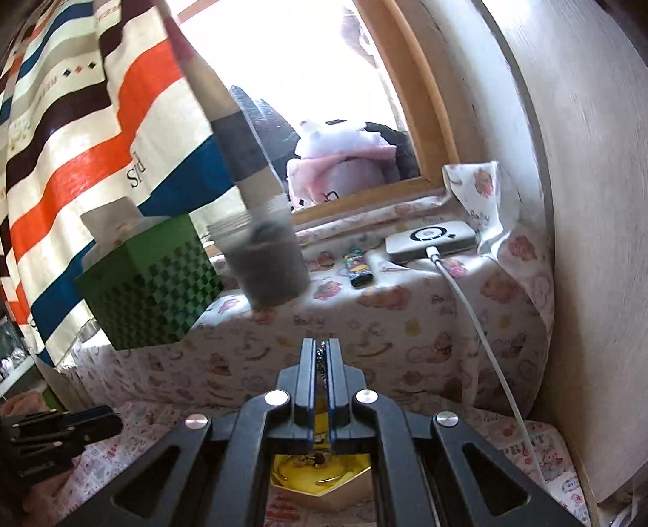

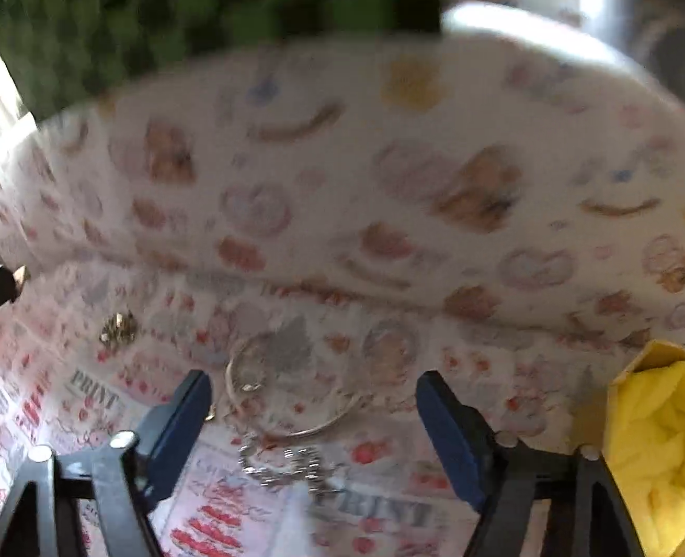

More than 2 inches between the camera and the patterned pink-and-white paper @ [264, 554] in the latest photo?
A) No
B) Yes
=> B
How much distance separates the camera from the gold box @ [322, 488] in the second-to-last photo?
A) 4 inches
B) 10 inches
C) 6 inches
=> C
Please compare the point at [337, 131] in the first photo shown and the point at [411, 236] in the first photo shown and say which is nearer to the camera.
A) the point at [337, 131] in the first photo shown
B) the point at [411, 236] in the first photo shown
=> B
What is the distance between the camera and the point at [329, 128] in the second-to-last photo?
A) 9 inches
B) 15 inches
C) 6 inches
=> B
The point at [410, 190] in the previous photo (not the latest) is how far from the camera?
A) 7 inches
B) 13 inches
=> B
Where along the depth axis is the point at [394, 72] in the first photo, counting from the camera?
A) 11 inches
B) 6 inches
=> A
